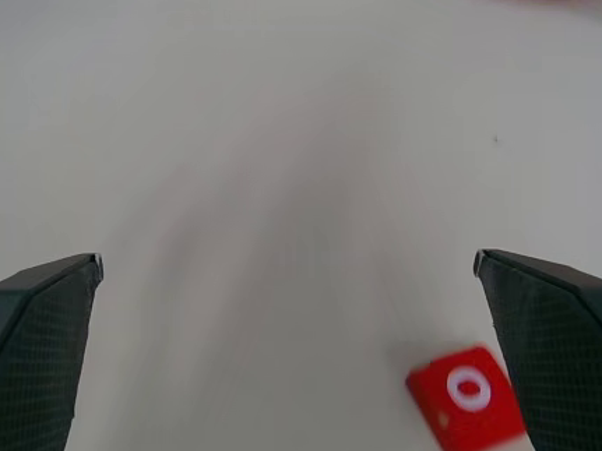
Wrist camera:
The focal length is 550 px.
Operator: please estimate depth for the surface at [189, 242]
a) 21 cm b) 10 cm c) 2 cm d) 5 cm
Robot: a) 21 cm
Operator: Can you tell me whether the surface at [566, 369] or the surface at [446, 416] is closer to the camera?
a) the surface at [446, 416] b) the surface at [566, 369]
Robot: b) the surface at [566, 369]
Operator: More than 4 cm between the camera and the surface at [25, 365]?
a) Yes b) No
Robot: a) Yes
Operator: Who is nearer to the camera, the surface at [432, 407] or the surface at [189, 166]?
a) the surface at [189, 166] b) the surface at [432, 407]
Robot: b) the surface at [432, 407]
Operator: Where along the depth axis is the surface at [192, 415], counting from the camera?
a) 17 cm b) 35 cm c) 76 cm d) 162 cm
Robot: a) 17 cm
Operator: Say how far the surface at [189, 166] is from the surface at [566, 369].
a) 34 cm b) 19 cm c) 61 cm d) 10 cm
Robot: b) 19 cm
